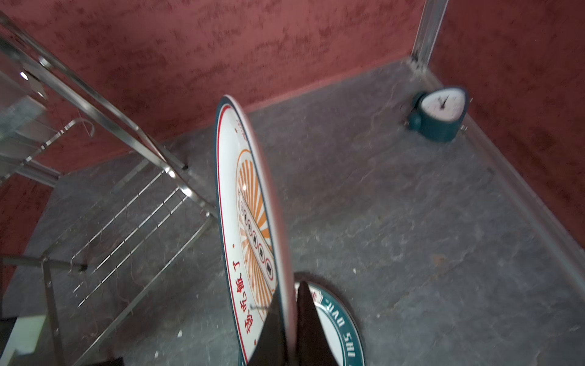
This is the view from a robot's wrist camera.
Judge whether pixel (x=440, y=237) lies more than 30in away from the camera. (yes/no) No
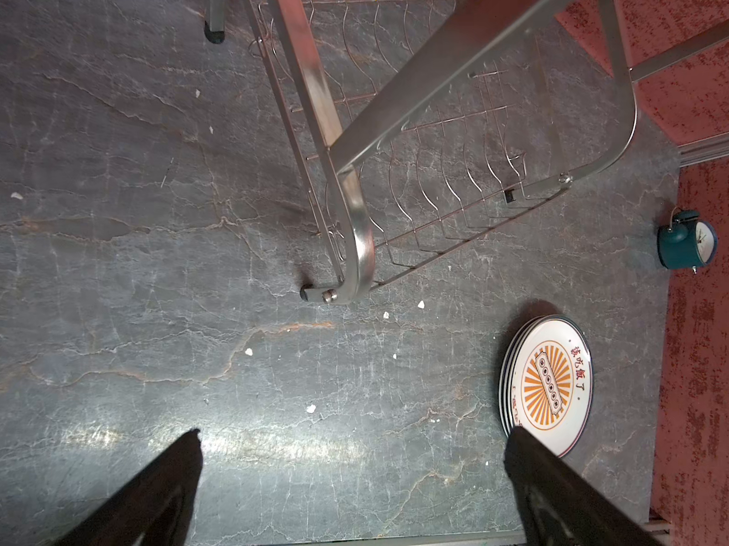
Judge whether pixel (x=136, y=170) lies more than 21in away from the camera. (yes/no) No
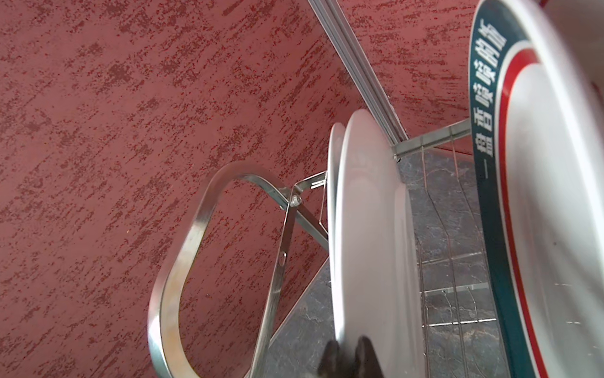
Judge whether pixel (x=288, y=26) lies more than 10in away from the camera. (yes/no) Yes
